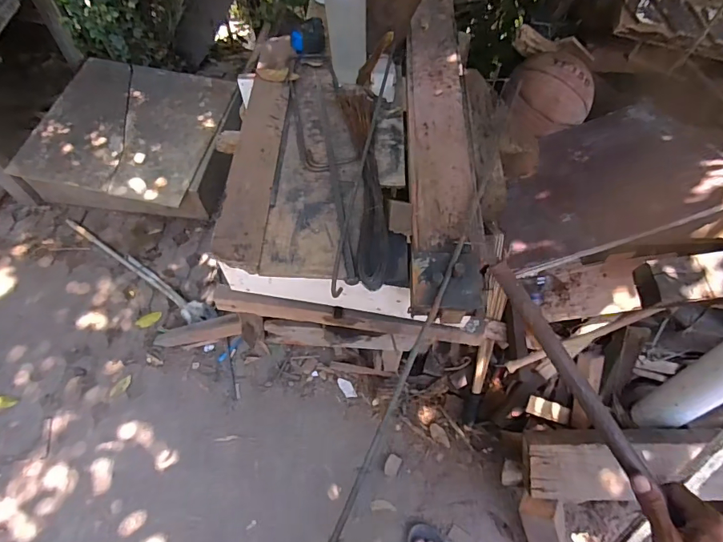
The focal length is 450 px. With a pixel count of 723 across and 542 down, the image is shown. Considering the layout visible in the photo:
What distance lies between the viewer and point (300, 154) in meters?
0.84

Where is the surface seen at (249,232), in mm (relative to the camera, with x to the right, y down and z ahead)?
(-186, -65, 738)

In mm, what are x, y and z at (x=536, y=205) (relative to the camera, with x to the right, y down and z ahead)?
(411, -156, 1043)

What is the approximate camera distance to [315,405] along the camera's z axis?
135.4 cm

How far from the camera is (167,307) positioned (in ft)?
4.79

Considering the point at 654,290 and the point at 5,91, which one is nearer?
the point at 654,290

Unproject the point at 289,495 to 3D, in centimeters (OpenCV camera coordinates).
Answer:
(-19.9, 61.7, 126.0)

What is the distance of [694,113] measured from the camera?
110.4cm

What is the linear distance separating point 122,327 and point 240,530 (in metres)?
0.71

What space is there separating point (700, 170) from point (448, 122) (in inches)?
22.41

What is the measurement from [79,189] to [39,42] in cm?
75.2

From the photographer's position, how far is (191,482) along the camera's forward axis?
4.130 ft

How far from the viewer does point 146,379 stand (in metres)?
1.37

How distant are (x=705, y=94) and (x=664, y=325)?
0.57 meters

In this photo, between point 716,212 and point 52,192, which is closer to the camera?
point 716,212

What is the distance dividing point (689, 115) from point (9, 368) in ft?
6.65

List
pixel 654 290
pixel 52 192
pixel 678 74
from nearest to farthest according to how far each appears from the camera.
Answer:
pixel 654 290 < pixel 678 74 < pixel 52 192

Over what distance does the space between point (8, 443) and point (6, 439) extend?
0.50 inches

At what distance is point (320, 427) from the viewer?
1.33 m

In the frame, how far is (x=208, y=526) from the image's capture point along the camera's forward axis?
1.22 m

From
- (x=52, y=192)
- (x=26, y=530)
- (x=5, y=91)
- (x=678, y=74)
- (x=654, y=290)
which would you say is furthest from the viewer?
(x=5, y=91)

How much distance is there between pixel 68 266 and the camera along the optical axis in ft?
4.97

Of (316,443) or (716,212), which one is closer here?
(716,212)
